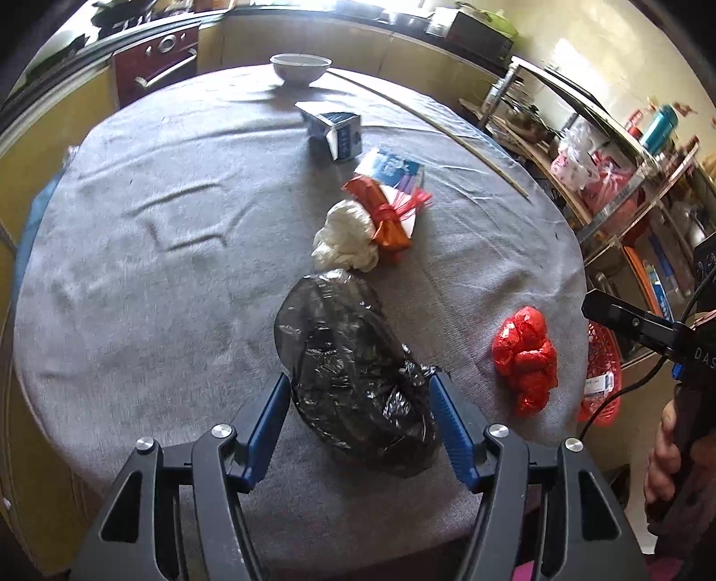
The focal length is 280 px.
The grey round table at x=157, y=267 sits 17.0 centimeters from the camera.
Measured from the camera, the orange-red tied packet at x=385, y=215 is 19.8 centimeters away.
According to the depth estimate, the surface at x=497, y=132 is 96.4 centimeters from the camera.
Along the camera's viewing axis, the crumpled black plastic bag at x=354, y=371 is 10.0 centimeters out.
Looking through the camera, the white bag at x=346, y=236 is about 19.1 centimeters away.
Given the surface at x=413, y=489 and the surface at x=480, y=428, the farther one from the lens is the surface at x=413, y=489.
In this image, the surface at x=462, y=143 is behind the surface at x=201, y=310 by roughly 25.1 centimeters.
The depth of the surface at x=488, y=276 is 25.5 centimeters.
